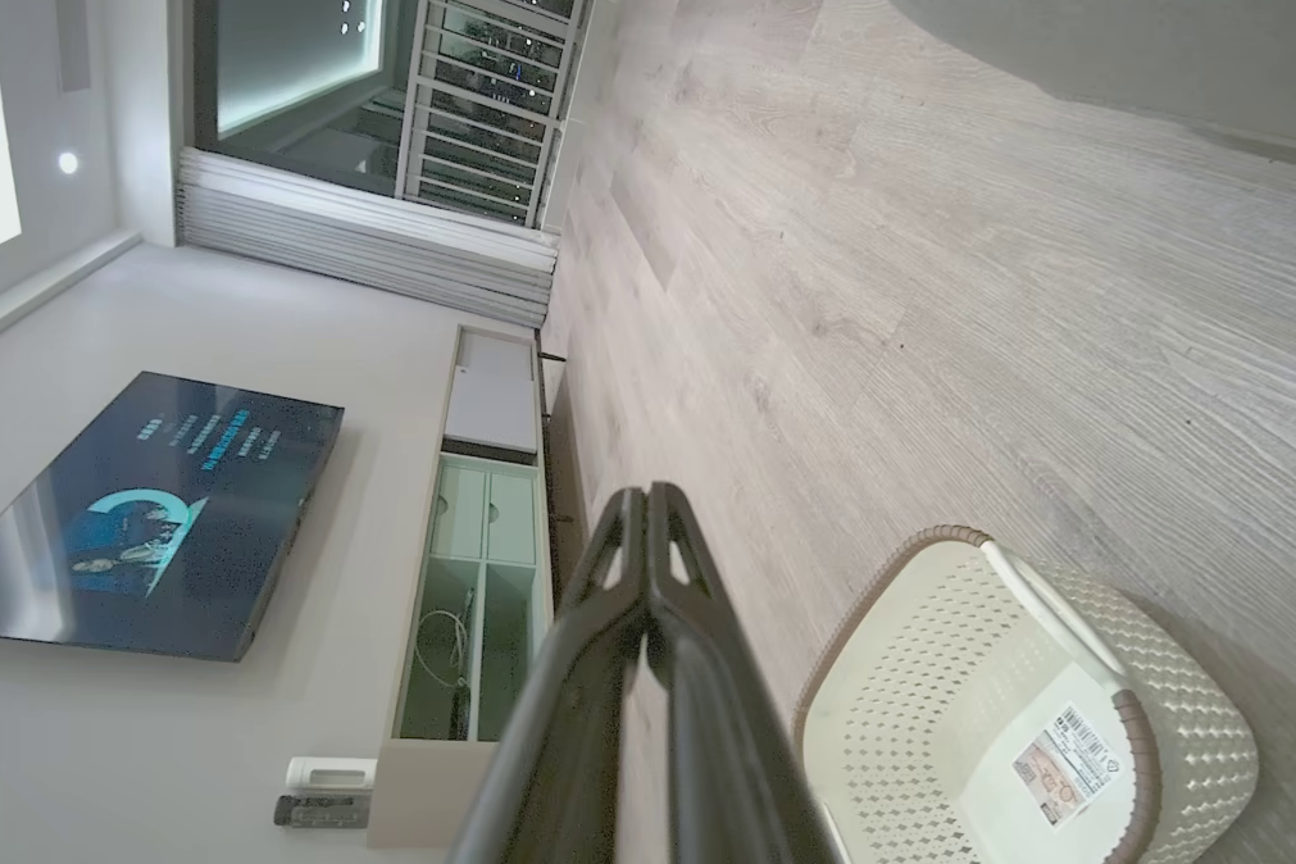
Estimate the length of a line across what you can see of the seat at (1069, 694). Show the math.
Physical size ≈ 29.7 cm
Endpoints: (803, 694), (1224, 694)
Size in the image = 1224 − 803 = 421 px
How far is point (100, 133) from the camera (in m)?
3.227
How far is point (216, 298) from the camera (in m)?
3.156
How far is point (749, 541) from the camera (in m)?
1.050
